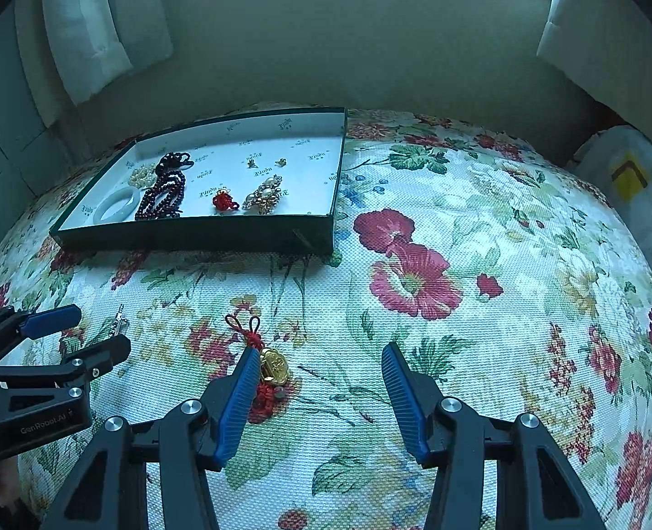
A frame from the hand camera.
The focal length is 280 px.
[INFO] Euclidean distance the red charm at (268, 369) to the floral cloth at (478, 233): 19 cm
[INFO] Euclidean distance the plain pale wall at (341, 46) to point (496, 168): 37 cm
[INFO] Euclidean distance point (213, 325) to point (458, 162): 29 cm
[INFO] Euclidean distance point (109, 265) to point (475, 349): 30 cm
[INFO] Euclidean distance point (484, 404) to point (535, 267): 12 cm
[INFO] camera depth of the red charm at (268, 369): 13 cm
